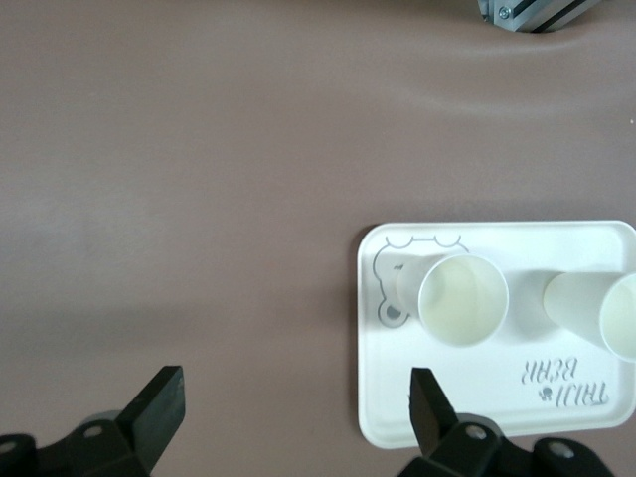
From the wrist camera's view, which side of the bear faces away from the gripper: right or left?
right
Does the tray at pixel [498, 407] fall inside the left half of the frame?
no
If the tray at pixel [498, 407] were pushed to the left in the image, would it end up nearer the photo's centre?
yes
